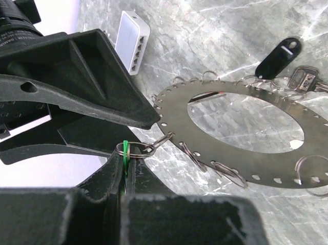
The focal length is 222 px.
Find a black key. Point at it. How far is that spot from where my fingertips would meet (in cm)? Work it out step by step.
Where the fingertips would meet: pixel (129, 149), depth ~ 14.9 cm
Black key: pixel (278, 56), depth ~ 21.8 cm
Forward = object depth - fingertip depth = 21.8 - 14.9 = 6.9 cm
Right of the fingertips ~ 14.5 cm
Down from the fingertips ~ -8.4 cm
Total distance = sqrt(forward**2 + right**2 + down**2) = sqrt(6.9**2 + 14.5**2 + (-8.4)**2) = 18.1 cm
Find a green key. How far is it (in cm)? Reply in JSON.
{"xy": [125, 149], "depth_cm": 13.2}
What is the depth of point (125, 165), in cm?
10.6
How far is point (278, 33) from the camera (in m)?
0.217
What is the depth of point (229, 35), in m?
0.261
